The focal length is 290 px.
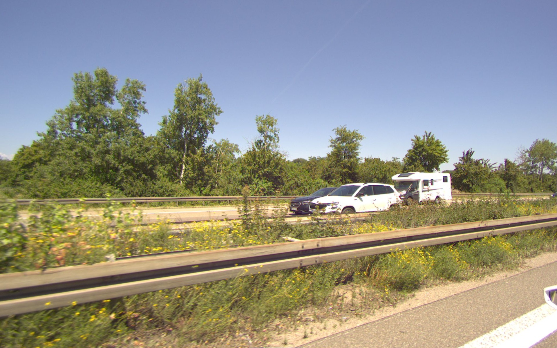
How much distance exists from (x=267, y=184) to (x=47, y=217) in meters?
25.2

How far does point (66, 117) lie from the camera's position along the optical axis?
21487 mm

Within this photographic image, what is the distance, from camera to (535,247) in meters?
6.18

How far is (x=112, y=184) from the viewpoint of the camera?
22119 mm

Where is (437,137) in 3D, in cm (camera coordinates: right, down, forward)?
(2248, -538, 4102)

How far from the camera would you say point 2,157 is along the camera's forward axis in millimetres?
20340

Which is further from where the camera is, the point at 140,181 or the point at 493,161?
the point at 493,161

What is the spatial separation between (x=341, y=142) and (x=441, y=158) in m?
17.3

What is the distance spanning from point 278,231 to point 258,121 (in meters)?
26.7

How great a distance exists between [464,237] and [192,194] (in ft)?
62.9

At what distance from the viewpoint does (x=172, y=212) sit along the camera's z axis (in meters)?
15.8

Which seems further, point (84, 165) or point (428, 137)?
point (428, 137)

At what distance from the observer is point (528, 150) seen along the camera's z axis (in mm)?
59915

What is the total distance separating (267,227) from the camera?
438 cm

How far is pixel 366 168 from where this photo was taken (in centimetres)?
3521

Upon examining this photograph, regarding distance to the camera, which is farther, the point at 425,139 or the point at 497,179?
the point at 497,179

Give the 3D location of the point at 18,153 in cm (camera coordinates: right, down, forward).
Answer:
(-4146, -340, 4519)

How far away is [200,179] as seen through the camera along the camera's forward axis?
25.2 meters

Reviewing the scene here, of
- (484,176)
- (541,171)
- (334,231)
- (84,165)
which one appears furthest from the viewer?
(541,171)

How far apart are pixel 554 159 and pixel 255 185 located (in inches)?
2876

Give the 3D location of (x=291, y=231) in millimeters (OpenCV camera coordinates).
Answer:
(160, 764, 4108)

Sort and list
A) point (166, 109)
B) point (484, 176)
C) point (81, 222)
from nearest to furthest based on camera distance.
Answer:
point (81, 222)
point (166, 109)
point (484, 176)

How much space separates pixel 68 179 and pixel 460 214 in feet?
78.7
